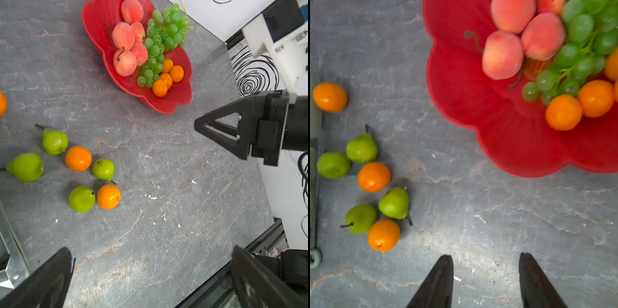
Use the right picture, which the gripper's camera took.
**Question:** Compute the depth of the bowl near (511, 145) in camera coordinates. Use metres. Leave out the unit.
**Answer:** 0.176

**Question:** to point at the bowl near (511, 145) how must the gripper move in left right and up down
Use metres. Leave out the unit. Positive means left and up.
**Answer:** -0.024, 0.022

